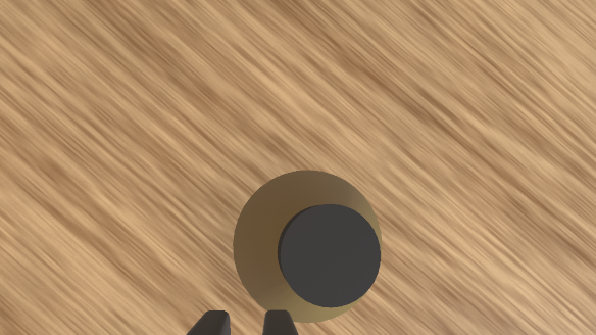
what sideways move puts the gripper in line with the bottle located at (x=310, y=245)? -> 1.5 centimetres to the right
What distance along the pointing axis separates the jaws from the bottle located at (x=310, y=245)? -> 4.1 centimetres
